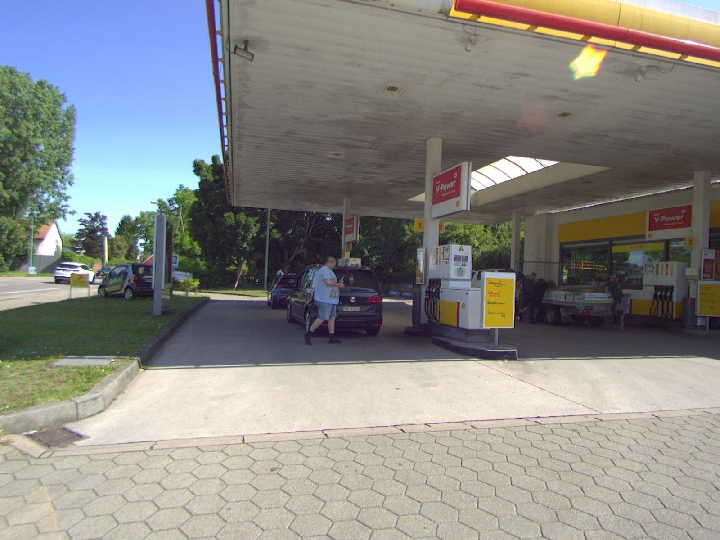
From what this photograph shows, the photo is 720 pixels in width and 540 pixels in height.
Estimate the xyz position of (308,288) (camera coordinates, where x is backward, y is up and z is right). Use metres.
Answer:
(-8.90, -0.37, -1.05)

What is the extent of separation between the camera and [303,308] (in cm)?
1040

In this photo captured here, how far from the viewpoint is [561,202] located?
20331mm

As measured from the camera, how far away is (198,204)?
36.3 m

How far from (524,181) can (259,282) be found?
27476mm

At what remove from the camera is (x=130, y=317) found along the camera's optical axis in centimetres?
1038

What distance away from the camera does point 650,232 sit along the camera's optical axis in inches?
594

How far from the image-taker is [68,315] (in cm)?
1074

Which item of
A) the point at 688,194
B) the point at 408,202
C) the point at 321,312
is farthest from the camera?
the point at 408,202

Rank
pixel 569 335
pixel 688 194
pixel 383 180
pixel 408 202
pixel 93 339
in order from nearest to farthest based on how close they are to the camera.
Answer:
1. pixel 93 339
2. pixel 569 335
3. pixel 688 194
4. pixel 383 180
5. pixel 408 202

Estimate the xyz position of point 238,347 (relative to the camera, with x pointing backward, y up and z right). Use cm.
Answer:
(-806, -136, -225)

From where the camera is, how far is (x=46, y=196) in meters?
57.5

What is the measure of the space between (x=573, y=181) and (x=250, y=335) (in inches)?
502

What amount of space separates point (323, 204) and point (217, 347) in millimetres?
15647

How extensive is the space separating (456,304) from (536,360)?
75.9 inches

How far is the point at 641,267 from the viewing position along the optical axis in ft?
49.7

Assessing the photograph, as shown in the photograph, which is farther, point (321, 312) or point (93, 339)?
point (321, 312)

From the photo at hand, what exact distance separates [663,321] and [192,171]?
34299 millimetres

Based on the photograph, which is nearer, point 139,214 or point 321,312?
point 321,312

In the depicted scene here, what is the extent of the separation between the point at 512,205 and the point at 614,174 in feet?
22.6

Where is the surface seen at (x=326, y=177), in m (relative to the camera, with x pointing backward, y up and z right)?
(-16.53, 3.32, -1.28)

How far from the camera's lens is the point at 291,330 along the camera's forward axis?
10326 millimetres

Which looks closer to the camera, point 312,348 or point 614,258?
point 312,348
